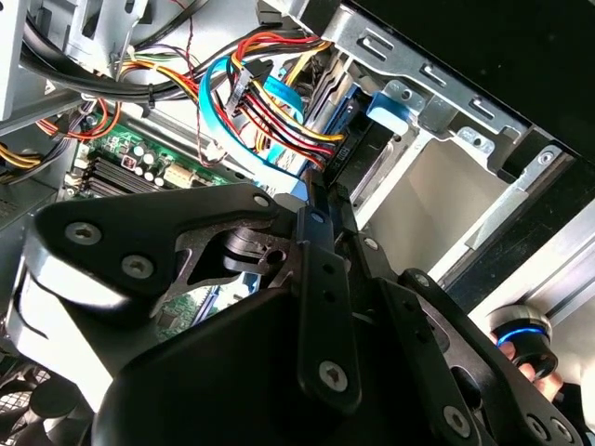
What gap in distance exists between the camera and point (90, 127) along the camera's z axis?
0.981 ft

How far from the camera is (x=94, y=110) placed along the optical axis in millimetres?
292

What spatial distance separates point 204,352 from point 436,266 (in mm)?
130

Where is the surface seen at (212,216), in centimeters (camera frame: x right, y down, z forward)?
(-2.2, -0.1, 9.5)

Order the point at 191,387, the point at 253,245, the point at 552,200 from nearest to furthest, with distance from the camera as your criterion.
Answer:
the point at 191,387
the point at 253,245
the point at 552,200

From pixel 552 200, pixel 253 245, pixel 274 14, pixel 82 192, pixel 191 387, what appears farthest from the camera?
pixel 82 192

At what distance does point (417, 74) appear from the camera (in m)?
0.127

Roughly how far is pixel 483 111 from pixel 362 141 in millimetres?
47

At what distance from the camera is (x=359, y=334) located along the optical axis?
8.7cm

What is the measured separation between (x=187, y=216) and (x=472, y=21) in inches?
4.10

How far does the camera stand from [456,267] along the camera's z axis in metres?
0.165

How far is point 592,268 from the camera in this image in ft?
1.198

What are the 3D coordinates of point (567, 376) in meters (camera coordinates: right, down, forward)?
(0.450, 0.258, 0.603)

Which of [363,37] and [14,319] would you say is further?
[363,37]

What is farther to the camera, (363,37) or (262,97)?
(262,97)

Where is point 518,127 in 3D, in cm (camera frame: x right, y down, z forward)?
(8.2, -3.4, 13.4)

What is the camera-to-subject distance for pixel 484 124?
13.5 cm

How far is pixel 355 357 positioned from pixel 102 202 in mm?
64

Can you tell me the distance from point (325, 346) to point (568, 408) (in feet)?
2.416

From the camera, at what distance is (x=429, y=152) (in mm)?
279

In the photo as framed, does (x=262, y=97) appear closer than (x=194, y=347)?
No

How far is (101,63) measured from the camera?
0.763ft

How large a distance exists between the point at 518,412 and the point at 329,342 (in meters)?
0.047
